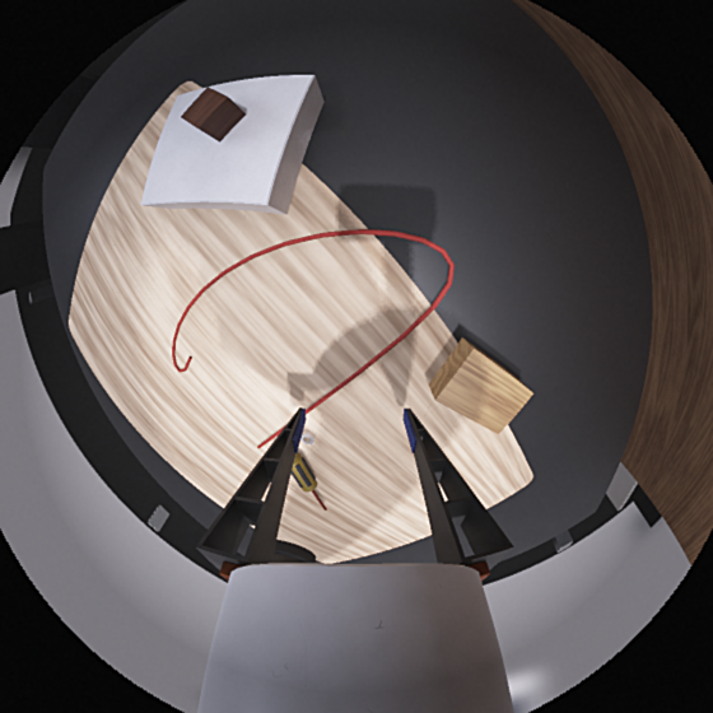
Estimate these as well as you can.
distant one of the block @ column 479, row 387, the box @ column 243, row 154: block
farther one between the screwdriver @ column 304, row 476 and the cube @ column 217, row 122: screwdriver
more remote of pixel column 339, row 233 and the nut @ column 307, row 434: nut @ column 307, row 434
closest to lens, pixel column 148, row 252 or pixel column 316, row 536: pixel column 148, row 252
pixel column 316, row 536 to the nut @ column 307, row 434 straight line (centimeters): 18.4
measured depth of pixel column 199, row 273 (centimeters): 13.8
